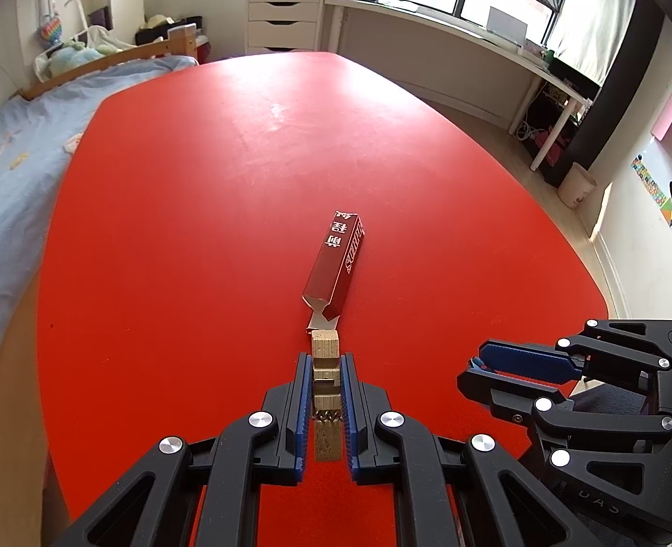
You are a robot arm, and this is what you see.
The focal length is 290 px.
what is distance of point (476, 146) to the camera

34.3 cm.

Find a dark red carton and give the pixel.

(336, 265)

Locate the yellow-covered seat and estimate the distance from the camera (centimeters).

I can't spot any yellow-covered seat.

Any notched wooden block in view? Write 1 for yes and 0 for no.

1

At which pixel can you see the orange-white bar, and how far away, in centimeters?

I can't answer that: there isn't an orange-white bar in the photo.

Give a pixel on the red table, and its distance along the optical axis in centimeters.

(171, 217), 20.4 cm

